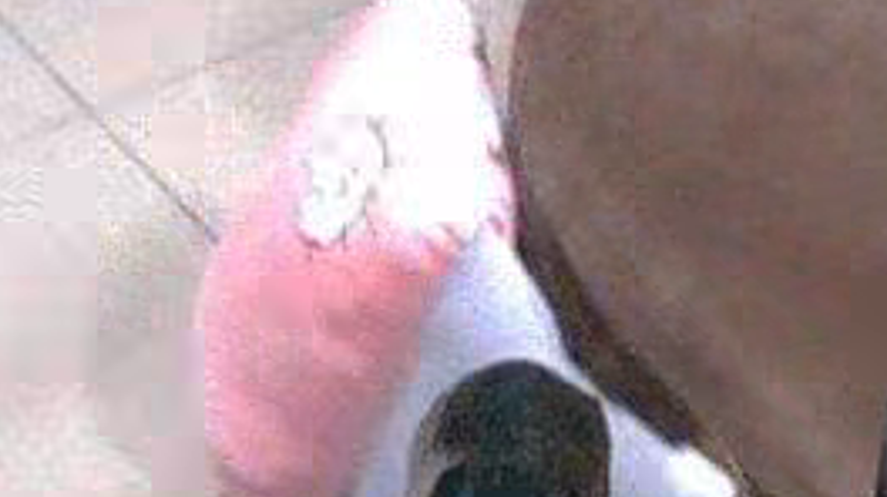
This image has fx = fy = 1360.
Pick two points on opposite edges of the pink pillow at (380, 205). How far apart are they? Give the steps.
True span: about 35.7 cm
Endpoints: (219, 484), (477, 39)
Span in pixels = sqrt((477 - 219)^2 + (484 - 39)^2) = 514 px
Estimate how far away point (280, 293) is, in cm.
83.8
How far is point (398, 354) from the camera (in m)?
0.82
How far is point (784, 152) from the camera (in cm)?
69.3
